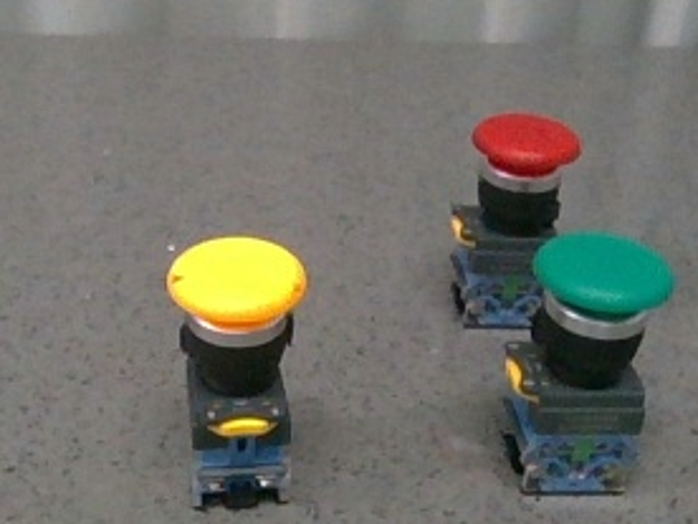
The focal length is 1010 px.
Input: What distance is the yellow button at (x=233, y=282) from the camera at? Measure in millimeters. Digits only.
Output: 275
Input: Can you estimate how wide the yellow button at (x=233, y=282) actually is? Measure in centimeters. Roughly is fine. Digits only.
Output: 4
